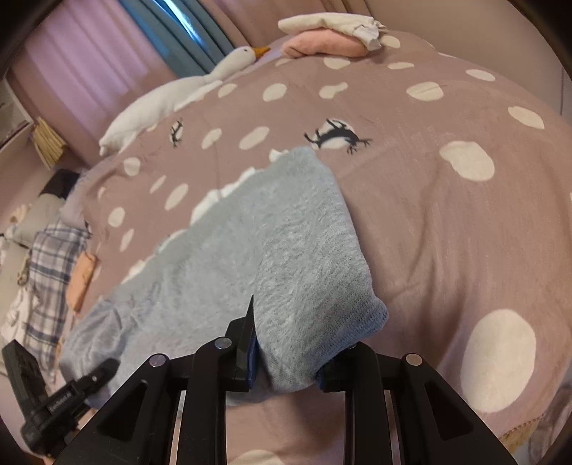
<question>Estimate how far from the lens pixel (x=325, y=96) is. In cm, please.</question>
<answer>35.4cm.</answer>
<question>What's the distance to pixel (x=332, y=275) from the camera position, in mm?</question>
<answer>89mm.</answer>
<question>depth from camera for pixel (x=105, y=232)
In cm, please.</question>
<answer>53.0cm.</answer>
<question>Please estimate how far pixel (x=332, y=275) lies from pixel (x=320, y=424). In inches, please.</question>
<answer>4.1in.</answer>
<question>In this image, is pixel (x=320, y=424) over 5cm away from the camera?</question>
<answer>Yep.</answer>
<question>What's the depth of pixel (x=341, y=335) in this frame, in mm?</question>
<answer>74mm.</answer>
